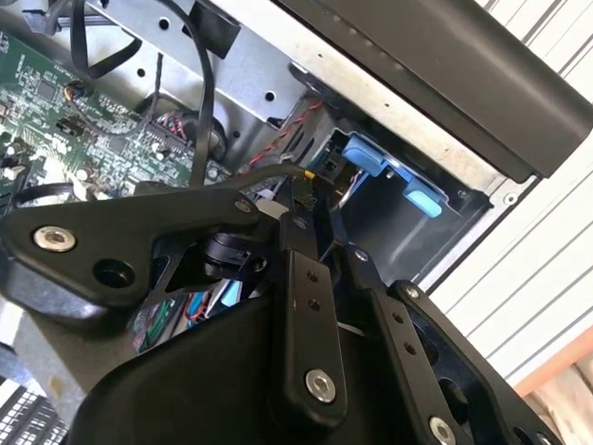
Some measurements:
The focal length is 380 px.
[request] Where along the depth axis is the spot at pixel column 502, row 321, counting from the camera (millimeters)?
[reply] Maybe 384 millimeters.
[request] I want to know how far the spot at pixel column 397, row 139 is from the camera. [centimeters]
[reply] It's 14.5 centimeters away.
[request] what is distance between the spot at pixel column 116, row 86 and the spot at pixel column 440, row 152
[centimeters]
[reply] It's about 24.6 centimeters.
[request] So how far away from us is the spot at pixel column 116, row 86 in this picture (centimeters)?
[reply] It's roughly 27.7 centimeters from the lens.
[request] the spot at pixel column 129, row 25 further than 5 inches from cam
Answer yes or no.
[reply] yes
